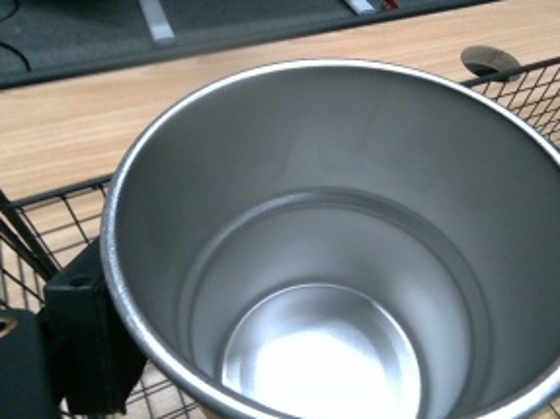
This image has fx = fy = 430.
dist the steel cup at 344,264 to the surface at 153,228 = 7 cm.
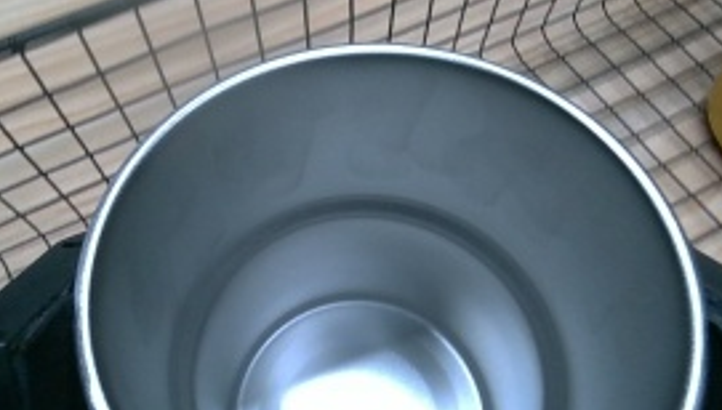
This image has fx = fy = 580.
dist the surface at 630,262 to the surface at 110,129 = 17 cm.
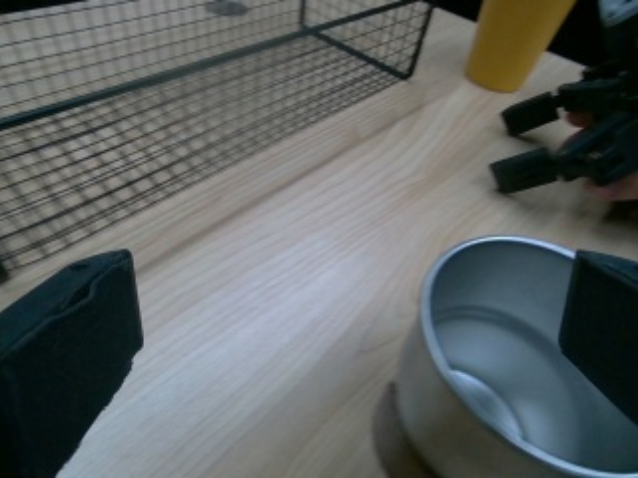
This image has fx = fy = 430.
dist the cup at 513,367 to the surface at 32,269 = 23 cm.
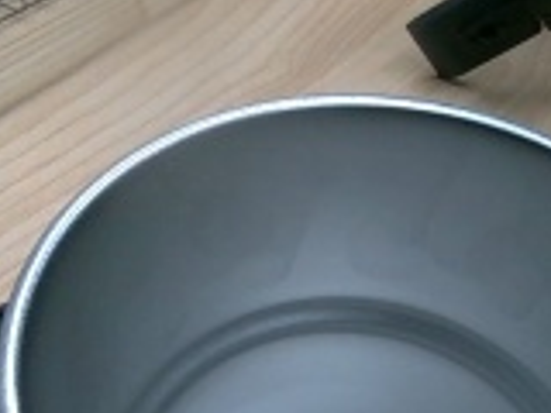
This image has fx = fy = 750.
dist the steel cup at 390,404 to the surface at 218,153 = 6 cm.
